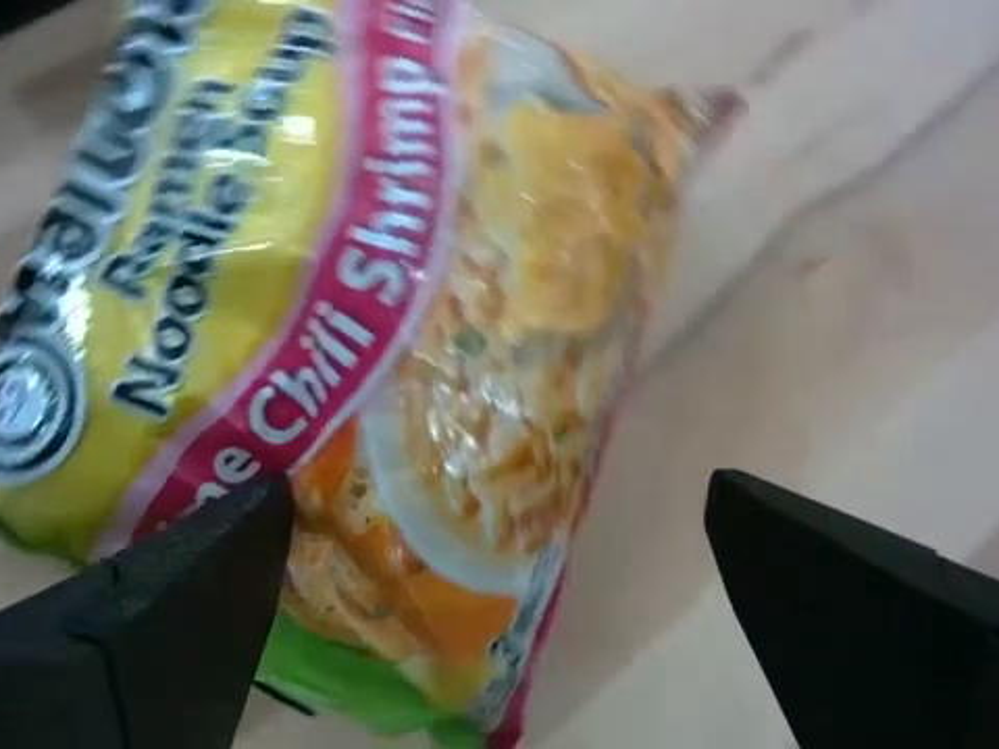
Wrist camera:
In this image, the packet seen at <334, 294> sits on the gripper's left.
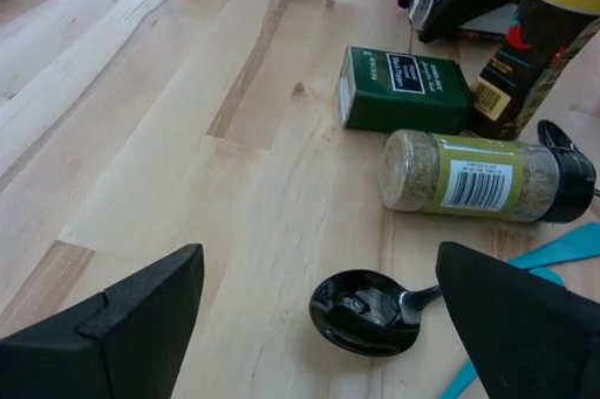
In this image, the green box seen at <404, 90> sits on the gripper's right.
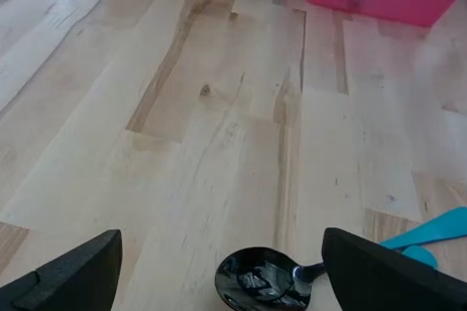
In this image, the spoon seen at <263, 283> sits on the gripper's right.
